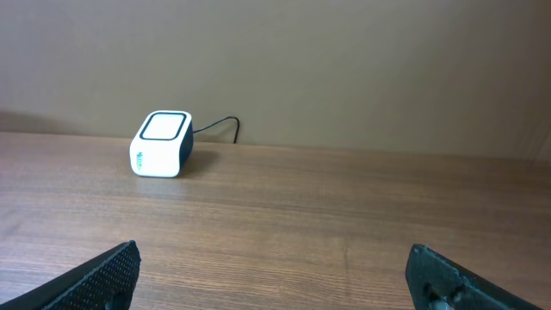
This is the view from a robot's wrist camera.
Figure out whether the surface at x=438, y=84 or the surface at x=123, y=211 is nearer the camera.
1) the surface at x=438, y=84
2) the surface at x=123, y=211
2
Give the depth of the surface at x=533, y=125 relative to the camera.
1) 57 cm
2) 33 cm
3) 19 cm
1
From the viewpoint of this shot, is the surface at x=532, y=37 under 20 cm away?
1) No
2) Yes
1
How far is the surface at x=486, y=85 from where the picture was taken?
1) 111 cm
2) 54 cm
2
